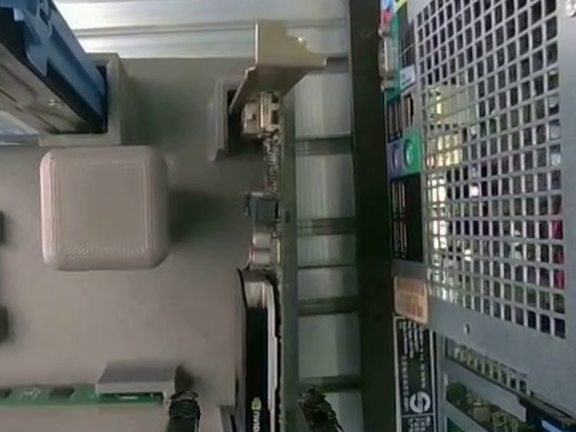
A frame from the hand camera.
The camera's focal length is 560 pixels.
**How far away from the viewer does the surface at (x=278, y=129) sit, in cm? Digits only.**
19.6

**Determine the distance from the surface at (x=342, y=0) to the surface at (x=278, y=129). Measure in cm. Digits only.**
11.9

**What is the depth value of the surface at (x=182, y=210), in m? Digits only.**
0.266

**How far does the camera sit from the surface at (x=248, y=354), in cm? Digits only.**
19.4

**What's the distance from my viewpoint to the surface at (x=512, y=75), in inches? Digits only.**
6.5

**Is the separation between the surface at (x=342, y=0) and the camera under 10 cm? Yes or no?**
No

